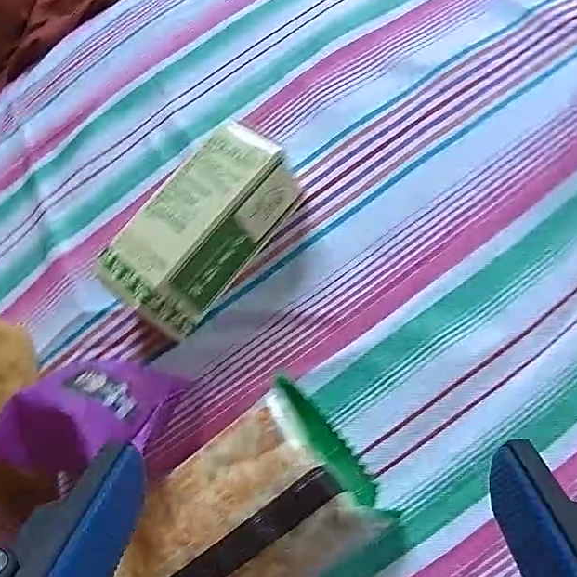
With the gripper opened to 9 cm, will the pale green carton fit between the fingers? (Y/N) Y
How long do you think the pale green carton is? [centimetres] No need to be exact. 7
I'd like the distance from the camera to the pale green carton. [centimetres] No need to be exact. 18
